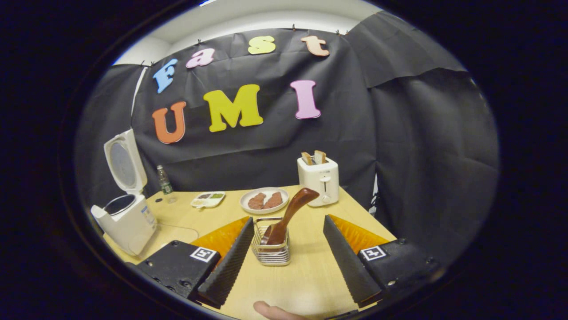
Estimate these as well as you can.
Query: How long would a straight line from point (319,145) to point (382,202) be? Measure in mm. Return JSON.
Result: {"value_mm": 694}
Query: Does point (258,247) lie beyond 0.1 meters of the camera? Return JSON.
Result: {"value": true}
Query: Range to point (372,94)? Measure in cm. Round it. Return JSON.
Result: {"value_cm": 74}
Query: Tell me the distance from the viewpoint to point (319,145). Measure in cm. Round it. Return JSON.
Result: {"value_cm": 85}
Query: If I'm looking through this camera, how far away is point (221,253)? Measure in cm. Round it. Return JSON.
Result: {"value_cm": 7}
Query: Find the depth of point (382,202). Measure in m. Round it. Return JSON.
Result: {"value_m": 0.84}
